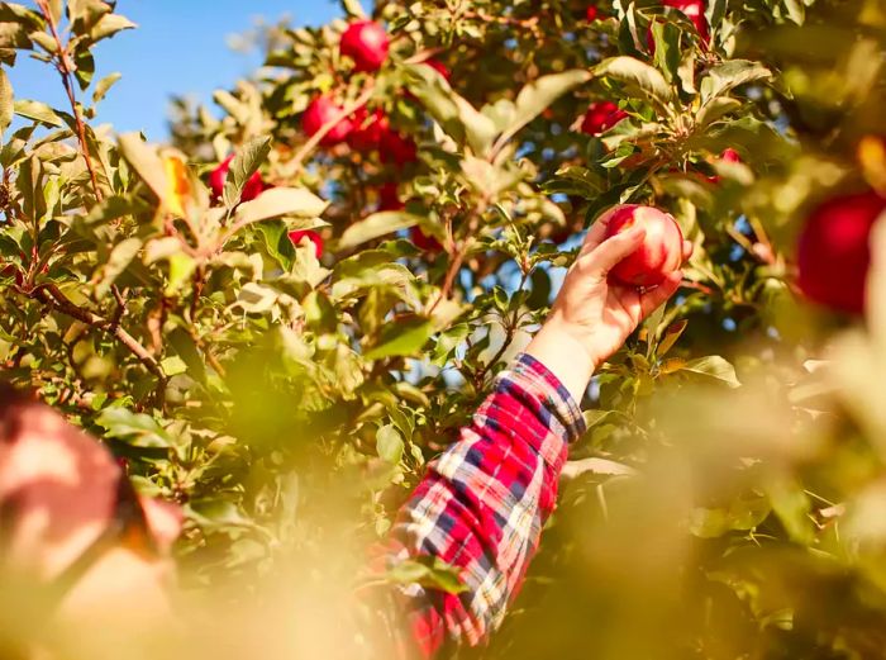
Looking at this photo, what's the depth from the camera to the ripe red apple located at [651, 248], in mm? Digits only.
876

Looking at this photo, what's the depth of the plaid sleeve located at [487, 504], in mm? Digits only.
821

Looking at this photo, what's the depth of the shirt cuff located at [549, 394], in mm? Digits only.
857

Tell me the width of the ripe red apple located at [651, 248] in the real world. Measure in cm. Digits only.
7.5

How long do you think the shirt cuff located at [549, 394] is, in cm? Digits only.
8.8

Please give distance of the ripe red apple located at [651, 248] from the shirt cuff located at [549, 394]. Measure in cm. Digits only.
15.9

